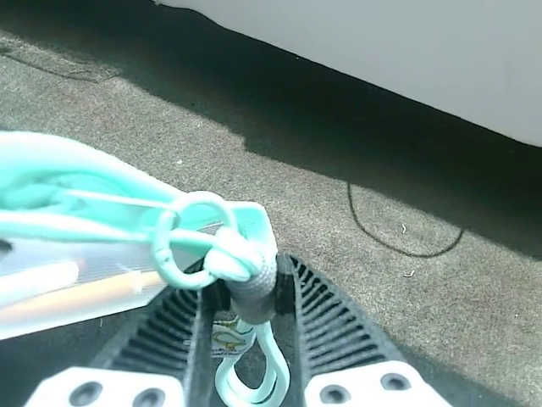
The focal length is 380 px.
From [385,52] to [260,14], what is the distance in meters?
0.128

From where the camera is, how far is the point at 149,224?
0.107 m

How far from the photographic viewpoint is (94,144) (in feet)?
1.040

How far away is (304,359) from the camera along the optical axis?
0.282 ft

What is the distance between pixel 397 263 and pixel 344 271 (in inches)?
1.61

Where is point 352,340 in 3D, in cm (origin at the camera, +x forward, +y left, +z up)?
(9.0, -2.0, -3.3)

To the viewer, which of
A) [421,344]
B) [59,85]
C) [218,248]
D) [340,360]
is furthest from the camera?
[59,85]

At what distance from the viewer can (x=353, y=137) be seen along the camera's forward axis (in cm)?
34.9

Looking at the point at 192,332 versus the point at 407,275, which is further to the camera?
the point at 407,275

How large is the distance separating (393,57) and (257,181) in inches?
6.89

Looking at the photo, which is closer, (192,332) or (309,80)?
(192,332)

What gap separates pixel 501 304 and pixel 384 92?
0.222 m

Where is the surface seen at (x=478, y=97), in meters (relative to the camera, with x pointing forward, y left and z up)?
(0.345, -0.188, 0.089)

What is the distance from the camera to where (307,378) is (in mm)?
81

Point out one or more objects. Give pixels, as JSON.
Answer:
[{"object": "pouch", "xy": [76, 186]}]

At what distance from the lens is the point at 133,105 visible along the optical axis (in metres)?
0.350

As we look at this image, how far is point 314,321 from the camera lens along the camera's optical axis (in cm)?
9.7

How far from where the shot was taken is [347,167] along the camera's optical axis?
0.328 meters
